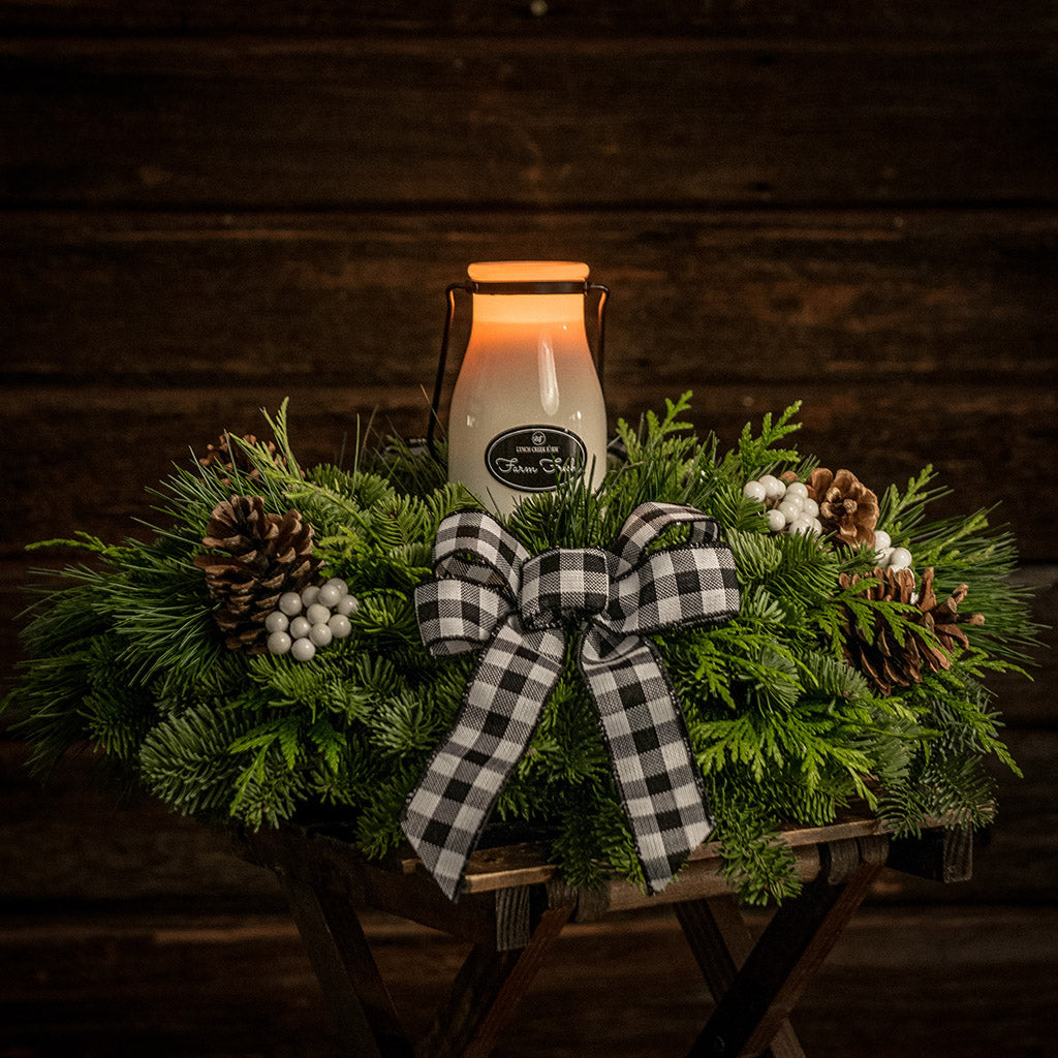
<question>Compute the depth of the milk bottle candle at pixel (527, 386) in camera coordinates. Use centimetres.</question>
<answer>I'd estimate 102.7 centimetres.</answer>
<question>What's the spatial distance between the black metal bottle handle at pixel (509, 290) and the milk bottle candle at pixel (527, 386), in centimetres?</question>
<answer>5.9 centimetres</answer>
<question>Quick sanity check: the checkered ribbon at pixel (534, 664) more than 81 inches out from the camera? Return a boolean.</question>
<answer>False</answer>
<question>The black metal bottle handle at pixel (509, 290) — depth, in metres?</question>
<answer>Looks like 1.032 metres.</answer>
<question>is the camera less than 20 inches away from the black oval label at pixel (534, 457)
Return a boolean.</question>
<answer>False</answer>
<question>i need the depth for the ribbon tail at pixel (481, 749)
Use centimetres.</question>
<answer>Maybe 84.3 centimetres.</answer>
